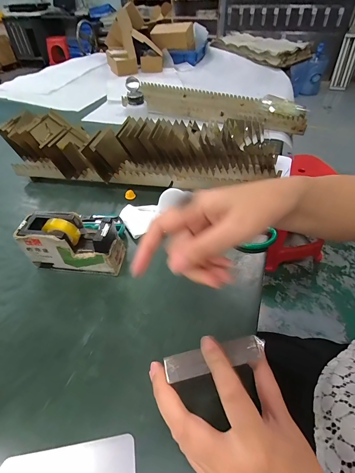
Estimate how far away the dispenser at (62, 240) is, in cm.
39.4
